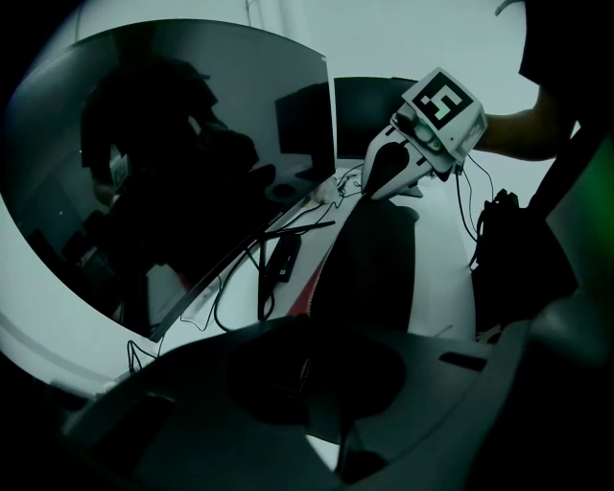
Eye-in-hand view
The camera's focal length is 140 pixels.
Work out how far the power brick at x=284, y=257 is from the camera's viewpoint. Answer in a sentence.
=> The depth is 326 mm.
Compute the depth of the surface at x=291, y=266 in camera coordinates. Answer in a sentence.
=> It's about 329 mm away.
depth from camera for the surface at x=275, y=223
Answer in a sentence.
=> That's 453 mm.
